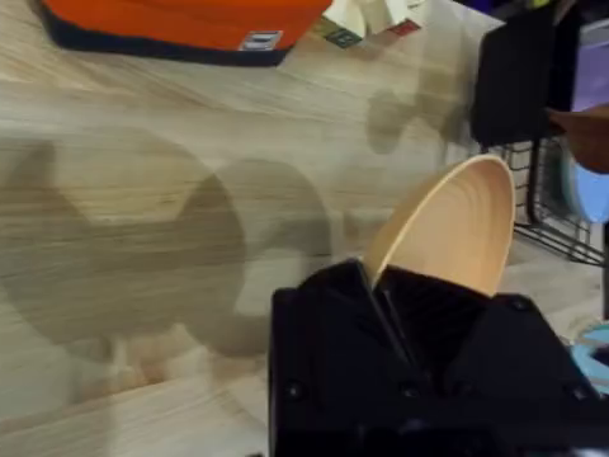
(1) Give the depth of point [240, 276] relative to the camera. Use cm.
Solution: 41.5 cm
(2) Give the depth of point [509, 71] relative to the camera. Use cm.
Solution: 56.1 cm
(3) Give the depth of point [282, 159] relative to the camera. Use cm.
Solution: 44.7 cm
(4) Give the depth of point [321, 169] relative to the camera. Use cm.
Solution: 48.0 cm
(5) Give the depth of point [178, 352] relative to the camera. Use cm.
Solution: 37.5 cm
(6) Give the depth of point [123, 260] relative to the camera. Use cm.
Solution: 34.6 cm
